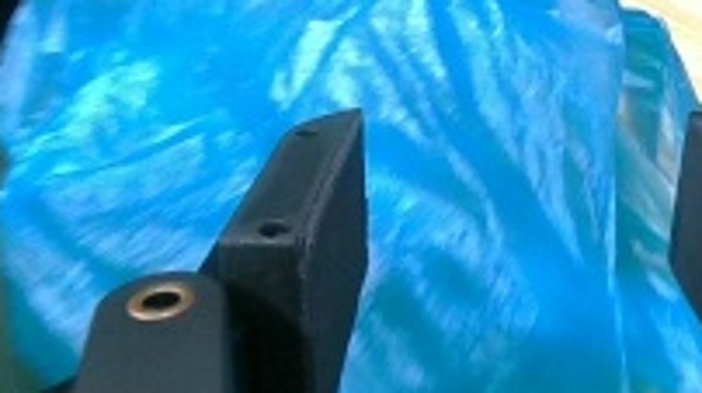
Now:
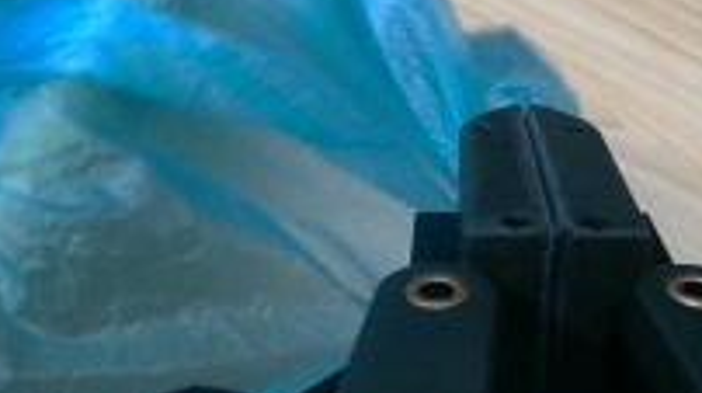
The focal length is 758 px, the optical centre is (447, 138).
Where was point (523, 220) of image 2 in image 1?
on the gripper
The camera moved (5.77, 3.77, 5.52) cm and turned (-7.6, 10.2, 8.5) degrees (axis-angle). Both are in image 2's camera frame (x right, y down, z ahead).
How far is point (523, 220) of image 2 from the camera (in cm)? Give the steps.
In image 1: it moves with the camera, so can't triangulate
Estimated depth ≈ 8.2 cm
